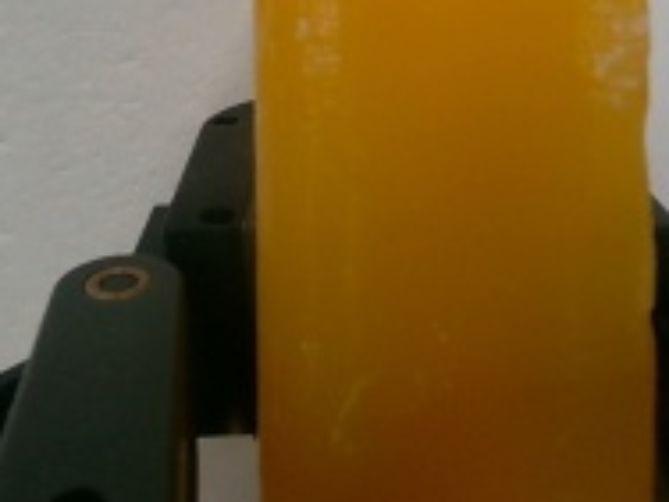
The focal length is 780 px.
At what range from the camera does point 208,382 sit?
8.5cm

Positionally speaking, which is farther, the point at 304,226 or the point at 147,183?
the point at 147,183

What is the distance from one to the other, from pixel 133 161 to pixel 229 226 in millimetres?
44

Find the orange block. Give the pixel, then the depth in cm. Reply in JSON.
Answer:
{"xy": [453, 186], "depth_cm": 7.0}

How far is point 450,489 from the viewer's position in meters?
0.07

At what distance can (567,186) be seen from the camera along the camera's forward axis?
0.231 feet

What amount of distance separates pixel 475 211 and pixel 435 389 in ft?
0.06

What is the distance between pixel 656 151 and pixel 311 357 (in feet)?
0.26

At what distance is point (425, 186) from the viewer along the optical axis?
0.07 meters

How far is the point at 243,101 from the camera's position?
11.9 cm

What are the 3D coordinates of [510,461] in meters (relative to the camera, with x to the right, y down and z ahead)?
(0.016, 0.019, 0.073)

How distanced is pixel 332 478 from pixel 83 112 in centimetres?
7.3

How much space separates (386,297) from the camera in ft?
0.23

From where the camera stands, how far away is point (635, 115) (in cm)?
7.1

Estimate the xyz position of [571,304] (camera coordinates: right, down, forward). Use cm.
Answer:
(2.2, 0.5, 7.2)

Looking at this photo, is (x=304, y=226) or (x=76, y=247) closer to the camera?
(x=304, y=226)

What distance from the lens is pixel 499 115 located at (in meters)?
0.07
